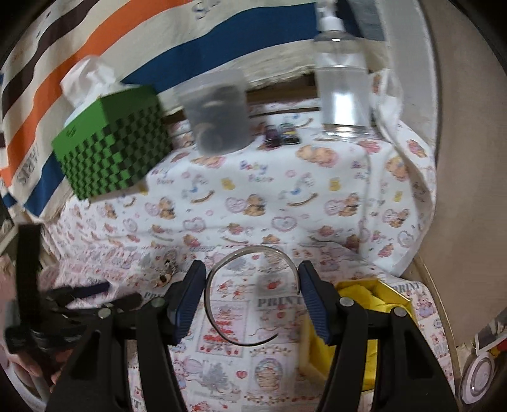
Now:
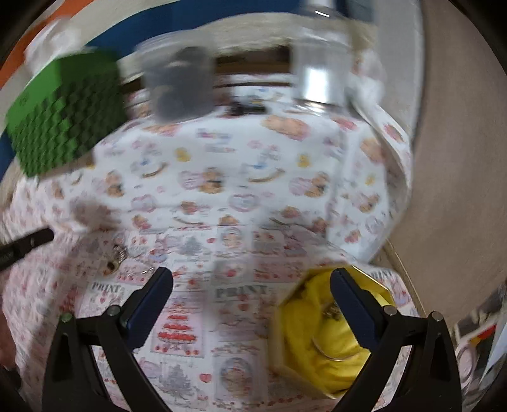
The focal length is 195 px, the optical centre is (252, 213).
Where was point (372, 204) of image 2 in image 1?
[402, 218]
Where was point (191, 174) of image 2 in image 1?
[236, 200]
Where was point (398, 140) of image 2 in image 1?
[420, 155]
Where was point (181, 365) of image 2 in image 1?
[221, 363]
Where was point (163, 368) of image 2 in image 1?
[205, 366]
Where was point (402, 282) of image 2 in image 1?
[429, 295]
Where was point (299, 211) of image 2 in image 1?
[335, 229]
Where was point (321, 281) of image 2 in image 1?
[348, 291]
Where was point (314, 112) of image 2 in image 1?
[342, 137]
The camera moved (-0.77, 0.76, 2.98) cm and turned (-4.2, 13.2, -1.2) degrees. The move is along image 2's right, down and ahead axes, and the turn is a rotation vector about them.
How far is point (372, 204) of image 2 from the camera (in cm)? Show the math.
Same point in image 1: (402, 218)
Lens distortion: too large to triangulate
Depth ~ 25.2 cm
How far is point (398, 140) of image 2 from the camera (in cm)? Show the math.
Same point in image 1: (420, 155)
Lens distortion: too large to triangulate
Depth ~ 17.4 cm
